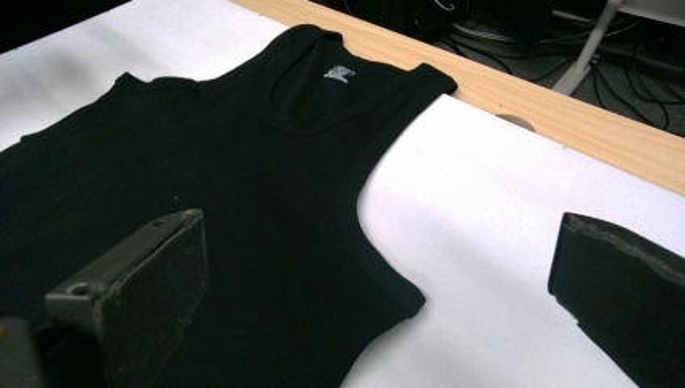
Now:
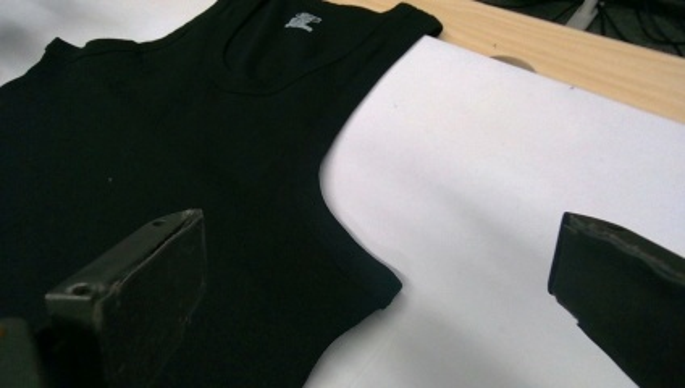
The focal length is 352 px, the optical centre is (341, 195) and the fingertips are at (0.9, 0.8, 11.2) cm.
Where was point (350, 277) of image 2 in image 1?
[383, 290]
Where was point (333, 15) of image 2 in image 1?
[365, 70]
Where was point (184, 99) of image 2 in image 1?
[238, 133]
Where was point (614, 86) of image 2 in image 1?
[600, 147]
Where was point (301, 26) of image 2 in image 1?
[338, 78]
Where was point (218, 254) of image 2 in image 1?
[272, 267]
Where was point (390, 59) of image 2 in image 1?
[414, 111]
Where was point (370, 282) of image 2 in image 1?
[399, 295]
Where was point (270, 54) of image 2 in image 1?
[311, 99]
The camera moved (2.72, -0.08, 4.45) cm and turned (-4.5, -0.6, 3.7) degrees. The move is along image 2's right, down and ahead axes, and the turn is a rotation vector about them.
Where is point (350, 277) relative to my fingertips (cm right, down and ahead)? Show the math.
Match in image 1: (383, 290)
Lens distortion: small
Corrected for the turn = (383, 290) rotated by (4.5, 0.6, -3.7) degrees = (391, 258)
Disparity in x = 391 − 350 = 41 px
Pixels from centre = 391 − 341 = 50 px
Depth = (focal length × move right − pixels from centre × move ahead) ÷ disparity = (352 × 2.72 − 50 × 4.45) ÷ 41 = (957.44 − 222.5) ÷ 41 = 734.94 ÷ 41 = 17.9 cm
Right of the camera = (x − centre x) × depth ÷ focal length = (350 − 341) × 17.9 ÷ 352 = 0.5 cm
Down from the camera = (y − centre y) × depth ÷ focal length = (277 − 195) × 17.9 ÷ 352 = 4.2 cm
From the fingertips = (right, down, depth) − fingertips = (0.5, 4.2, 17.9) − (0.9, 0.8, 11.2) = (-0.4, 3.4, 6.7) cm
Between the fingers? no
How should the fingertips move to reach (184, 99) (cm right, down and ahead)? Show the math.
Match in image 1: (238, 133)
Lens distortion: small
Corrected for the turn = (238, 133) rotated by (4.5, 0.6, -3.7) degrees = (236, 111)
Disparity in x = 236 − 184 = 52 px
Pixels from centre = 236 − 341 = -105 px
Depth = (focal length × move right − pixels from centre × move ahead) ÷ disparity = (352 × 2.72 − (-105) × 4.45) ÷ 52 = (957.44 − (-467.25)) ÷ 52 = 1424.69 ÷ 52 = 27.4 cm
Right of the camera = (x − centre x) × depth ÷ focal length = (184 − 341) × 27.4 ÷ 352 = -12.2 cm
Down from the camera = (y − centre y) × depth ÷ focal length = (99 − 195) × 27.4 ÷ 352 = -7.5 cm
From the fingertips = (right, down, depth) − fingertips = (-12.2, -7.5, 27.4) − (0.9, 0.8, 11.2) = (-13.1, -8.3, 16.2) cm
Between the fingers? no
